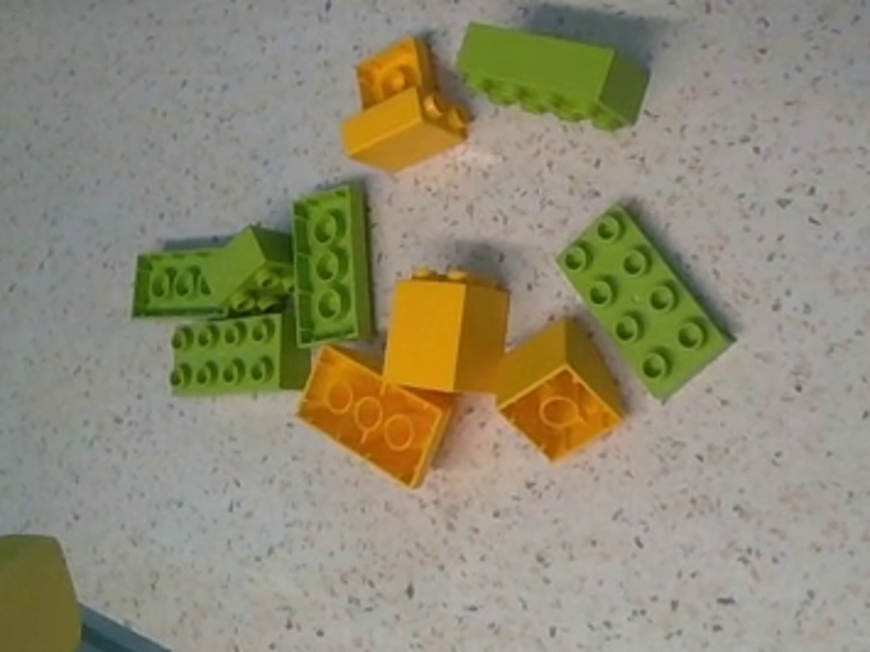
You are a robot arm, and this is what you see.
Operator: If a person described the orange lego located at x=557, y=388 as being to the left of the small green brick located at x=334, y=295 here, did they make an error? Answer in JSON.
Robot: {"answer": "yes"}
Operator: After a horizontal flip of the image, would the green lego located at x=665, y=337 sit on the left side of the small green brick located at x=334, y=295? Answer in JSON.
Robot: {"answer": "yes"}
